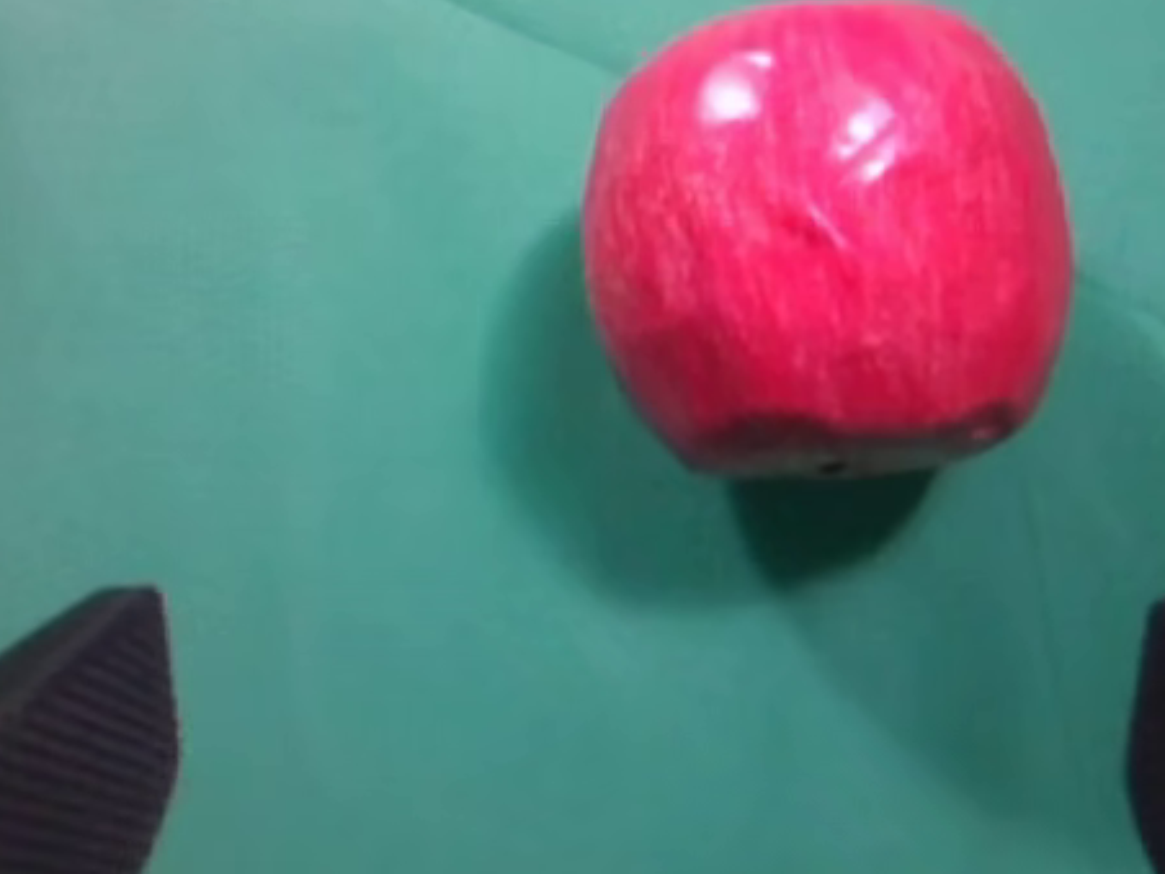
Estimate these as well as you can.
> Planning a pinch grasp on the apple: how wide is it?
0.071 metres
> Let me know the depth of the apple.
0.168 metres
